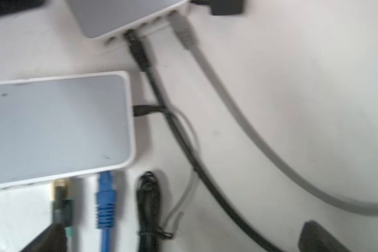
Q1. What forward advance puts the fingertips level with the gold-tipped plug located at <61, 201>? Report lengths in mm. Just the number.
A1. 51

Q2. The blue plug located at <106, 197> — how far ahead of the fingertips along the approach axis? Report lengths in mm. Just the number.
A2. 56

Q3. How far do the fingertips need to slide left or right to match up with the gold-tipped plug located at <61, 201>? Report lengths in mm.
A3. left: 80

Q4. Is the blue plug located at <106, 197> positioned to the left or right of the gripper in this frame?
A4. left

